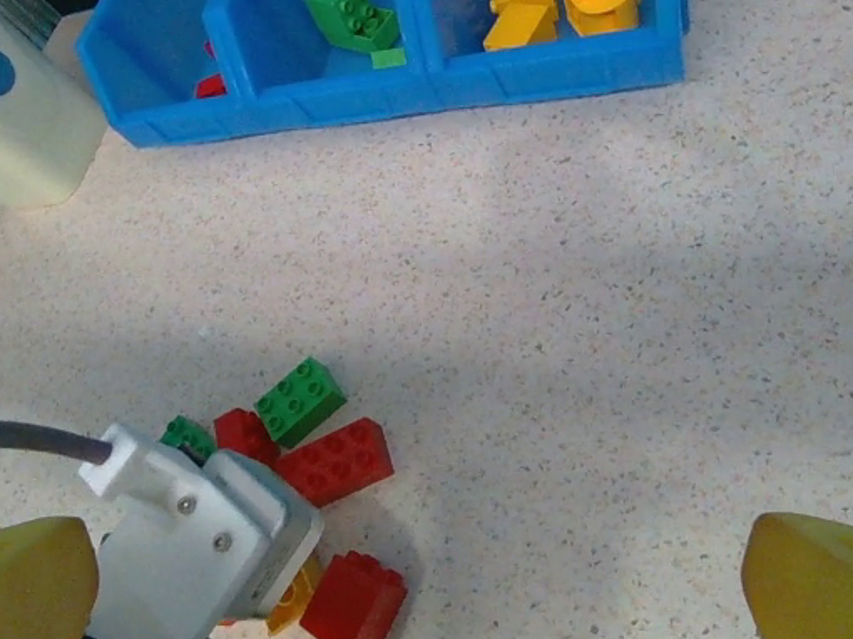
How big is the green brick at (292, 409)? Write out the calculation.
Real size ≈ 4.9 cm
Edges: (268, 431), (330, 377)
Apparent size = √((330 - 268)² + (431 - 377)²) = 82 px
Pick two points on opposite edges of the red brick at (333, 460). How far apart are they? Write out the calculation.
Real size ≈ 3.4 cm
Edges: (323, 437), (349, 492)
Apparent size = √((349 - 323)² + (492 - 437)²) = 61 px
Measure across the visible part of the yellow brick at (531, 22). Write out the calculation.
Real size ≈ 4.1 cm
Edges: (493, 29), (554, 19)
Apparent size = √((554 - 493)² + (29 - 19)²) = 62 px
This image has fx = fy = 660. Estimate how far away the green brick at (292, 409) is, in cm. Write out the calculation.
Depth = focal length · real size / apparent size = 660 · 4.9 / 82 = 39.4 cm
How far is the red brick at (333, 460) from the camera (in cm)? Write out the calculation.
Depth = focal length · real size / apparent size = 660 · 3.4 / 61 = 36.8 cm
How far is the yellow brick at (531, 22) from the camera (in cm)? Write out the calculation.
Depth = focal length · real size / apparent size = 660 · 4.1 / 62 = 43.6 cm
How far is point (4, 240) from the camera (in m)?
0.662
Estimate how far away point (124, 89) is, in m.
0.558
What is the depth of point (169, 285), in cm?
52.3
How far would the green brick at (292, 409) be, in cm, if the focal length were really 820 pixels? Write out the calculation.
Depth = focal length · real size / apparent size = 820 · 4.9 / 82 = 49.0 cm
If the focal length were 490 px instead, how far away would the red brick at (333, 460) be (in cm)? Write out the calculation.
Depth = focal length · real size / apparent size = 490 · 3.4 / 61 = 27.3 cm
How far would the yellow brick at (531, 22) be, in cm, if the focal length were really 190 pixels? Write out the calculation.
Depth = focal length · real size / apparent size = 190 · 4.1 / 62 = 12.6 cm
